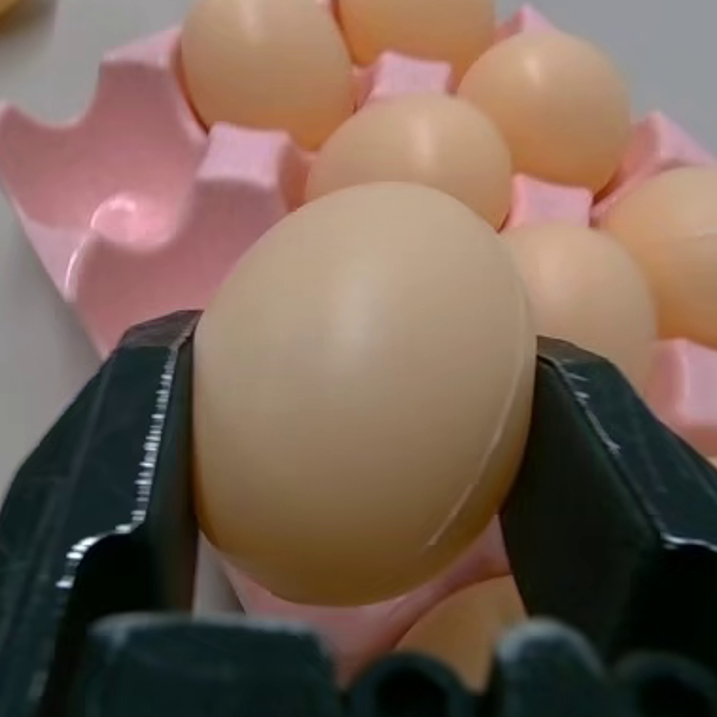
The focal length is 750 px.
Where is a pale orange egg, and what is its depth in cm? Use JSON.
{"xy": [364, 386], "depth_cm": 7.2}
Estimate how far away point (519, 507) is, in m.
0.083
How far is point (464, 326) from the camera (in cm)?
7.6
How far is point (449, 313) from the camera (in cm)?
7.6
